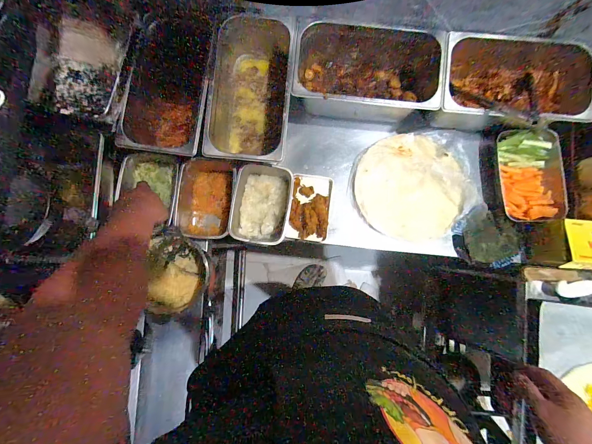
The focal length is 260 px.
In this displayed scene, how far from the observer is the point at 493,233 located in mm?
653

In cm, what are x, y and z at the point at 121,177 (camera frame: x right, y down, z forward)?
(-40.2, -10.2, 60.3)

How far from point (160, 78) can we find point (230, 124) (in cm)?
18.1

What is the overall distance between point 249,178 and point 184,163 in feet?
0.50

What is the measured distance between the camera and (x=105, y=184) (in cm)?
58.2

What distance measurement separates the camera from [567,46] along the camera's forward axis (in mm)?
563

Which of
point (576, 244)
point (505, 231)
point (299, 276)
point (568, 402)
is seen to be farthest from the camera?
point (299, 276)

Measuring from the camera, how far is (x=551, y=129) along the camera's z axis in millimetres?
636

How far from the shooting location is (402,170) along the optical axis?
26.37 inches

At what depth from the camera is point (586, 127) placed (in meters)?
0.63

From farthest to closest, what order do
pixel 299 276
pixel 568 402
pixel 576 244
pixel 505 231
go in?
pixel 299 276 → pixel 505 231 → pixel 576 244 → pixel 568 402

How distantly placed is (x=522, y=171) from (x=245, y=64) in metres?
0.75

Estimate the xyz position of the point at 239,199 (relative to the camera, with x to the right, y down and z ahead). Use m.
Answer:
(-0.142, -0.056, 0.652)

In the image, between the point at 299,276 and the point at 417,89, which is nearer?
the point at 417,89

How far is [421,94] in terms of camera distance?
0.62m

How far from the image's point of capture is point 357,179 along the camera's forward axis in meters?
0.67

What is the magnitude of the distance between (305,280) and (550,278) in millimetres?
938

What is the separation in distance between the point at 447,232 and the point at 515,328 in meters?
0.25

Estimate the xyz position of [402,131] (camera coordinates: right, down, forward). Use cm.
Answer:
(27.8, -23.6, 68.7)

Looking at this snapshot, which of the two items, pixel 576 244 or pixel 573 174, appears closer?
pixel 576 244

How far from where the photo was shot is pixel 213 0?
1.947ft

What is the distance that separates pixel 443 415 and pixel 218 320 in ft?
3.52

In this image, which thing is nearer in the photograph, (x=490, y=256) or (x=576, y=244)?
(x=576, y=244)
